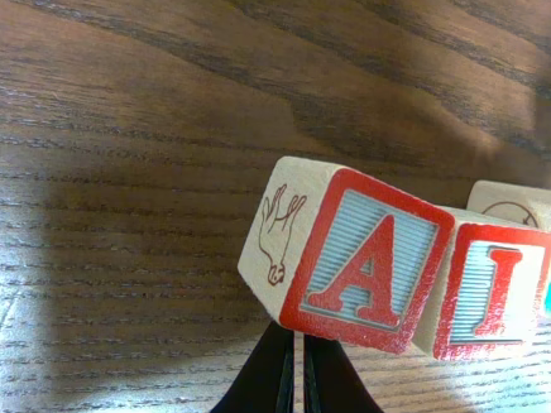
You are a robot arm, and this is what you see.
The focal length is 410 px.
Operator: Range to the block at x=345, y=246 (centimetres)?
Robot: 7.2
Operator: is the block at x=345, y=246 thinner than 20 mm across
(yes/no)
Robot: No
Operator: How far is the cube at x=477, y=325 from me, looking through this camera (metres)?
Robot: 0.087
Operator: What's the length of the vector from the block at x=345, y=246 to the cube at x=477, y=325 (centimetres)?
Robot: 3.8
